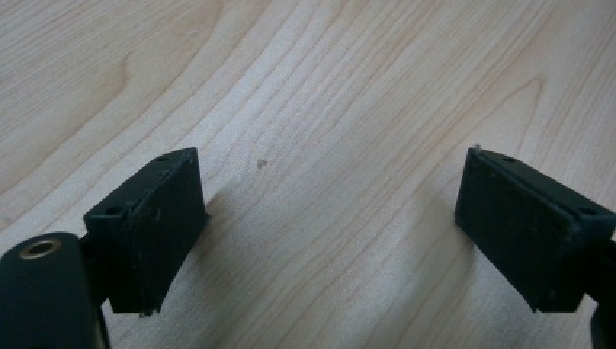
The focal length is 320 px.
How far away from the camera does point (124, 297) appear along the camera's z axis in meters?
0.07

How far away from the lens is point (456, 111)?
133 mm

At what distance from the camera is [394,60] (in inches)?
5.64

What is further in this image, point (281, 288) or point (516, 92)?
point (516, 92)

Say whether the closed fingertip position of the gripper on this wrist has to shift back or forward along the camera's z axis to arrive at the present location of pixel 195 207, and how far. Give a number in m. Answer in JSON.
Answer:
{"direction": "back", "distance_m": 0.019}

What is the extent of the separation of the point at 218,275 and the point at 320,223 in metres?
0.04

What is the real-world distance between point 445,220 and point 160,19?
0.15m

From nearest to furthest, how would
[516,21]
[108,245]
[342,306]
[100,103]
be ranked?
[108,245]
[342,306]
[100,103]
[516,21]

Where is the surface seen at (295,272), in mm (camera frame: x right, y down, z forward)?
(-4, 33, 108)

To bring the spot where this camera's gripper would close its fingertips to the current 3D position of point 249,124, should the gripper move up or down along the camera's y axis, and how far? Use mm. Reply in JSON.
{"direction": "up", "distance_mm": 23}

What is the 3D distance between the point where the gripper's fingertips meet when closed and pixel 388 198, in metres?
0.02

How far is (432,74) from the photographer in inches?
5.53

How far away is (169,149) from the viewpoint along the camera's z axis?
0.12 metres

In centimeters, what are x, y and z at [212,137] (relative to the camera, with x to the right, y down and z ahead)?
(-3.8, -1.5, 12.7)

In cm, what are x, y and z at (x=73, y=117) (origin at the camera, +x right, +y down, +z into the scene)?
(-9.7, -2.4, 12.9)

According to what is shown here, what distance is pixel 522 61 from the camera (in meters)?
0.14

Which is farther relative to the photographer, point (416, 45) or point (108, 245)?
point (416, 45)

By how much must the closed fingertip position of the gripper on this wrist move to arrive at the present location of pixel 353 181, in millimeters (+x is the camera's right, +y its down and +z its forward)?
(8, 0, 9)

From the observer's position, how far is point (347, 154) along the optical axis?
0.12 m

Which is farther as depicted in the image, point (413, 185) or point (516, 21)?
point (516, 21)

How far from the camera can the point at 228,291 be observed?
0.345 ft

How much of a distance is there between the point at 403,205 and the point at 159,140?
0.10 metres

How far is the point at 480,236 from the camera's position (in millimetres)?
91

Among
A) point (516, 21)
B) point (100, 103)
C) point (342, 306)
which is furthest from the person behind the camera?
point (516, 21)

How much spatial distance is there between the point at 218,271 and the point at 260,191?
0.104 ft

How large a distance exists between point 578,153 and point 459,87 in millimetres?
53

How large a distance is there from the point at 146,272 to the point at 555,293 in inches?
3.53
